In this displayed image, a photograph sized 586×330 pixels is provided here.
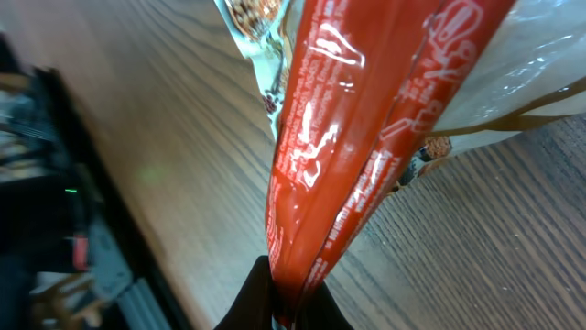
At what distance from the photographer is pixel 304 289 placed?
74mm

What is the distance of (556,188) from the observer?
119 millimetres

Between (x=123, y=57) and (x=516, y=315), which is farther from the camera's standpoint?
(x=123, y=57)

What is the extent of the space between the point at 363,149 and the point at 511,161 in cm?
10.2

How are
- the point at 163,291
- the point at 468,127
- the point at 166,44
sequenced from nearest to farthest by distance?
the point at 468,127 < the point at 166,44 < the point at 163,291

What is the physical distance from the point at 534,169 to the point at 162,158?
0.24 m

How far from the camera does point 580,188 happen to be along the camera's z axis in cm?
11.6

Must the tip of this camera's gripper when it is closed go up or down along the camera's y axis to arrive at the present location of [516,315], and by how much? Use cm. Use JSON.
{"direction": "down", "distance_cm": 3.4}

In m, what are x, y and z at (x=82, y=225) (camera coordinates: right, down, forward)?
(-0.191, 0.057, 0.270)

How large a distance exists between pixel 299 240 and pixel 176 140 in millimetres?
192

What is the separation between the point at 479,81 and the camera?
0.362 ft

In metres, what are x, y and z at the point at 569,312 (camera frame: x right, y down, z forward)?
(0.117, 0.062, 0.123)

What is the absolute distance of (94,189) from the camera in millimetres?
277

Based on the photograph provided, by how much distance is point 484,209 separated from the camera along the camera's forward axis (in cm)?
13.3

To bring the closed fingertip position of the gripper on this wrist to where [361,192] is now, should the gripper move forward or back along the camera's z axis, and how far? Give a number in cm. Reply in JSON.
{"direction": "back", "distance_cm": 3.1}

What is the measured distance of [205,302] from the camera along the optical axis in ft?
0.82

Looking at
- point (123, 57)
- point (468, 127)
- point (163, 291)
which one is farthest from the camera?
point (163, 291)

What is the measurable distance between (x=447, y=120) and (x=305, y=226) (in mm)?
82

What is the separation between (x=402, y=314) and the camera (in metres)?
0.16

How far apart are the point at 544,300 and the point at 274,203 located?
133mm

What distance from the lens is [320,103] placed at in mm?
64

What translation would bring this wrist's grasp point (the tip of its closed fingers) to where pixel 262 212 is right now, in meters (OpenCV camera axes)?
(-0.019, -0.002, 0.107)

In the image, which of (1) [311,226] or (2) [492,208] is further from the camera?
(2) [492,208]

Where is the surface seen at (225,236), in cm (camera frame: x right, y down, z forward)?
(-4.9, 5.6, 22.5)

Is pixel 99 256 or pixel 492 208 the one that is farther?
pixel 99 256

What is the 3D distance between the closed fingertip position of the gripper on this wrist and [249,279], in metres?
0.02

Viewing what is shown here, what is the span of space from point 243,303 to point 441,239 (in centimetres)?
11.7
